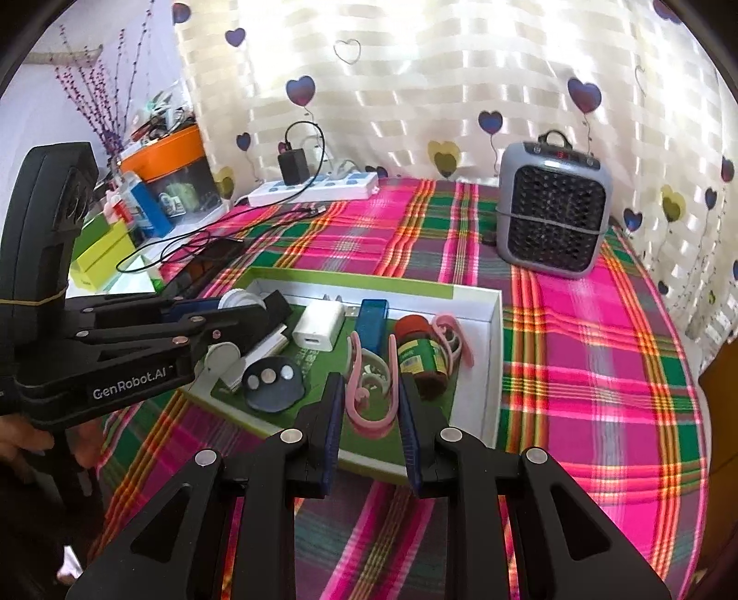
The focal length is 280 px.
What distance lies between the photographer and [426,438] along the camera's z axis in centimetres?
7.6

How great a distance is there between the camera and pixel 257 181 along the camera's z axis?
59.6 cm

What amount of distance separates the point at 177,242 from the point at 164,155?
19.2cm

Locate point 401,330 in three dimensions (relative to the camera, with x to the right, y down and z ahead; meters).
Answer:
(0.024, 0.015, 0.195)

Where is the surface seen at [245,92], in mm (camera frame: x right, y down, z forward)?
(-260, -464, 433)

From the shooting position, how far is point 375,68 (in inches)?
13.76

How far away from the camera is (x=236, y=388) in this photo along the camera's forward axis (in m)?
0.201

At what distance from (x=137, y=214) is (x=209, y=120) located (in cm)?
28.2

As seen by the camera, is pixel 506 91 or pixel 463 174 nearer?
pixel 506 91

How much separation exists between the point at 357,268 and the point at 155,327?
0.226m

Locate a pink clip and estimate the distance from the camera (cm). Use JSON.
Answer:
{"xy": [373, 425], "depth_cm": 10.1}

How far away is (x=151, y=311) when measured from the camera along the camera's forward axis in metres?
0.132

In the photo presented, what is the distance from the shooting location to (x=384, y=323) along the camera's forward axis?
8.82 inches

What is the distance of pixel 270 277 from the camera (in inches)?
10.77

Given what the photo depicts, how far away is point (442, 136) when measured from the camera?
41.7 centimetres

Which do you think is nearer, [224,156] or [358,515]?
[358,515]

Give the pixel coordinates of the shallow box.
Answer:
(494, 351)

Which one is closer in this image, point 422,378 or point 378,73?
point 422,378

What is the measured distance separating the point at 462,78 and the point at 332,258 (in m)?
0.365
